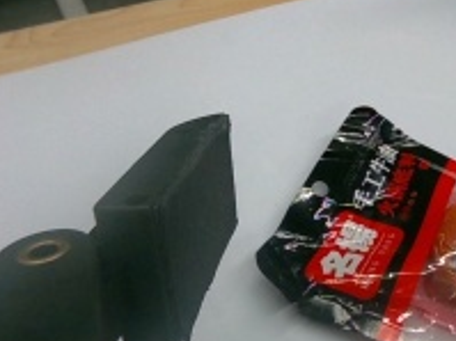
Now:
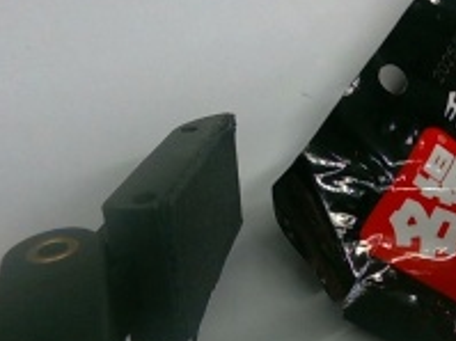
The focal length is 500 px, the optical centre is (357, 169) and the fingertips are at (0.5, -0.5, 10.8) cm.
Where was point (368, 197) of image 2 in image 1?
[309, 252]
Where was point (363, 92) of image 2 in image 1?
[304, 198]
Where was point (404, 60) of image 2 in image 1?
[327, 176]
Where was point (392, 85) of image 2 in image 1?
[320, 192]
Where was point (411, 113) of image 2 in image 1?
[332, 204]
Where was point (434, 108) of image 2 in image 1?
[346, 200]
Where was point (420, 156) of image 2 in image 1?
[338, 226]
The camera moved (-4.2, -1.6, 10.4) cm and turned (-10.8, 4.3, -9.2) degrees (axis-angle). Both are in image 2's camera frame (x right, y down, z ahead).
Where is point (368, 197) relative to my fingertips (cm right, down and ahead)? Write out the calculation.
Match in image 1: (309, 252)
Lens distortion: small
Corrected for the turn = (309, 252) rotated by (10.8, -4.3, 9.2) degrees = (266, 146)
Parallax in x = 266 − 368 = -102 px
Pixels from centre = 266 − 357 = -91 px
Depth = (focal length × move right − pixels from centre × move ahead) ÷ parallax = (500 × (-4.2) − (-91) × 10.4) ÷ (-102) = (-2100 − (-946.4)) ÷ (-102) = -1153.6 ÷ (-102) = 11.3 cm
Right of the camera = (x − centre x) × depth ÷ focal length = (368 − 357) × 11.3 ÷ 500 = 0.2 cm
Down from the camera = (y − centre y) × depth ÷ focal length = (197 − 169) × 11.3 ÷ 500 = 0.6 cm
Offset = (right, down, depth) − fingertips = (0.2, 0.6, 11.3) − (0.5, -0.5, 10.8) = (-0.3, 1.1, 0.5) cm
Between the fingers? maybe
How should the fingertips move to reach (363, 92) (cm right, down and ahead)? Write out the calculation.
Match in image 1: (304, 198)
Lens distortion: small
Corrected for the turn = (304, 198) rotated by (10.8, -4.3, 9.2) degrees = (269, 91)
Parallax in x = 269 − 363 = -94 px
Pixels from centre = 269 − 357 = -88 px
Depth = (focal length × move right − pixels from centre × move ahead) ÷ parallax = (500 × (-4.2) − (-88) × 10.4) ÷ (-94) = (-2100 − (-915.2)) ÷ (-94) = -1184.8 ÷ (-94) = 12.6 cm
Right of the camera = (x − centre x) × depth ÷ focal length = (363 − 357) × 12.6 ÷ 500 = 0.2 cm
Down from the camera = (y − centre y) × depth ÷ focal length = (92 − 169) × 12.6 ÷ 500 = -1.9 cm
Offset = (right, down, depth) − fingertips = (0.2, -1.9, 12.6) − (0.5, -0.5, 10.8) = (-0.3, -1.4, 1.8) cm
Between the fingers? no
